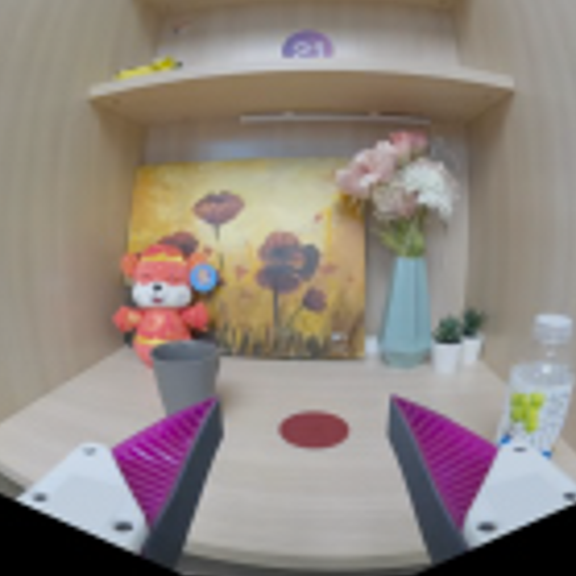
<question>Work out how far the spot at pixel 229,209 is from the camera's viewpoint.</question>
<answer>It's 71.6 cm away.</answer>
<question>Does this frame include the pale wooden tabletop?</question>
<answer>Yes.</answer>
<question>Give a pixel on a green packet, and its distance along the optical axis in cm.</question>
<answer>I don't see the green packet anywhere in the frame.</answer>
<question>What distance is the small potted plant near 457,341 from the camera at?</question>
<answer>Around 59.8 cm.</answer>
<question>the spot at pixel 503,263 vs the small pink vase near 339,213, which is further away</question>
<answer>This image doesn't seem to have a small pink vase in it.</answer>
<question>How much distance separates the camera from the wooden shelf near 292,89?</question>
<answer>56.3 cm, roughly.</answer>
<question>40 cm — is the light blue vase closer than that to the camera?</question>
<answer>No.</answer>
